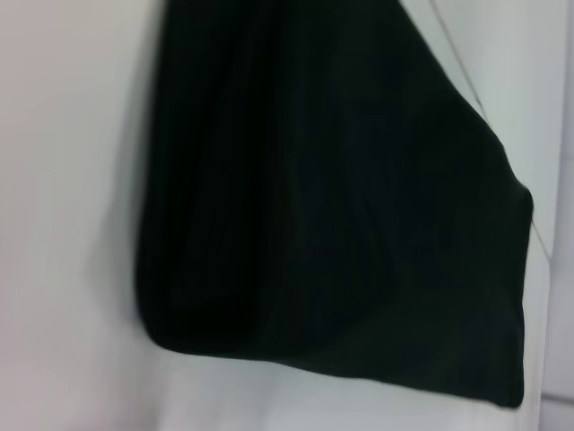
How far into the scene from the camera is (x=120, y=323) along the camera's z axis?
165 mm

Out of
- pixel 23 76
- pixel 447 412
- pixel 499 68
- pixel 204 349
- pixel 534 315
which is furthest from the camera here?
pixel 534 315

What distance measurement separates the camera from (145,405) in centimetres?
17.3

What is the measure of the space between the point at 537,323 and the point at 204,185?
28.78 inches

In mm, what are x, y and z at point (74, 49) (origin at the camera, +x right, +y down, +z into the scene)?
(-57, -47, 154)

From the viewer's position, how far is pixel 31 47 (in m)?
0.14

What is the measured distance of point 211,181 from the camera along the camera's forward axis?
18.6cm

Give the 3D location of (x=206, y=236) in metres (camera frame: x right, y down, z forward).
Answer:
(-0.025, 0.006, 0.185)

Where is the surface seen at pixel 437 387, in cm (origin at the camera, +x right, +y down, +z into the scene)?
(11.4, 12.3, 40.3)

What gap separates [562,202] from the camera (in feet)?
2.98

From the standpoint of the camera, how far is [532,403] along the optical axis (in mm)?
759

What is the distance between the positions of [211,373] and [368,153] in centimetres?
14.5

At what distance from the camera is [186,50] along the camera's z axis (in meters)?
0.18

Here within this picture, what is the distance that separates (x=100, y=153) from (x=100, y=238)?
0.03 metres

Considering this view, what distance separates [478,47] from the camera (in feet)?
1.64

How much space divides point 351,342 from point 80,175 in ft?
0.55

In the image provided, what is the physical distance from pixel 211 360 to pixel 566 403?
77.8 cm

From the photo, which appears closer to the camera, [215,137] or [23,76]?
[23,76]

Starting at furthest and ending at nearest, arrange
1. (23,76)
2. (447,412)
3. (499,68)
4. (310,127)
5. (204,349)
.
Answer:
(499,68)
(447,412)
(310,127)
(204,349)
(23,76)

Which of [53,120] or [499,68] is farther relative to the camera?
[499,68]

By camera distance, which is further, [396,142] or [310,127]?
[396,142]

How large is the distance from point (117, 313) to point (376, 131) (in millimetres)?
185

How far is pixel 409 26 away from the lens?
34.4cm
